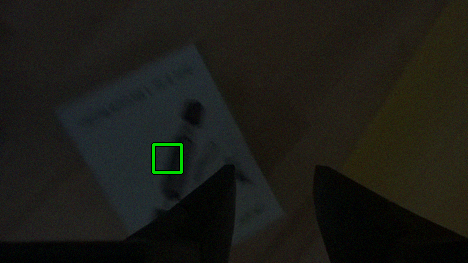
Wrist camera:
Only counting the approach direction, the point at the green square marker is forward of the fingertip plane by two inches.
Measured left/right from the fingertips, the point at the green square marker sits two inches left.
